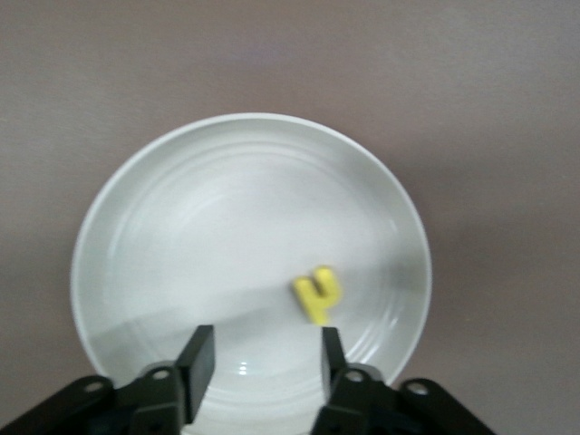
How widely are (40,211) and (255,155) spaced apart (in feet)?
0.418

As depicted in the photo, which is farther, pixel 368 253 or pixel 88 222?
pixel 368 253

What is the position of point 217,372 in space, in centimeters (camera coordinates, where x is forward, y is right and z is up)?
(22.2, -4.8, -9.8)

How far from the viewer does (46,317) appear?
0.211 metres

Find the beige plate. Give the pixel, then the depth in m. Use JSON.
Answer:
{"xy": [136, 227], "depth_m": 0.195}

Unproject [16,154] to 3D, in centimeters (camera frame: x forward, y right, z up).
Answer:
(19.2, -15.2, 3.6)

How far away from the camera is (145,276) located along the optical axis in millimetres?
203

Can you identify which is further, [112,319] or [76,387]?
[112,319]

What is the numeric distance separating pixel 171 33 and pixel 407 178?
0.157 m

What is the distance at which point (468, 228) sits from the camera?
22.5 cm

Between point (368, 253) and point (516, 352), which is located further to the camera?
point (516, 352)

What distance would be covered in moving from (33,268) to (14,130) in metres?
0.079

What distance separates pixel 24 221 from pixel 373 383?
20.6 cm

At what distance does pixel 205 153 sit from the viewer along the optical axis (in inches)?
7.45

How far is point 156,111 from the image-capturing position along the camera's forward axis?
0.637ft

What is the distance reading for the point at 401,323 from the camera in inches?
8.42

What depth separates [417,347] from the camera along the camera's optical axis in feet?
0.779

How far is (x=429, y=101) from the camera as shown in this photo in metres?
0.207
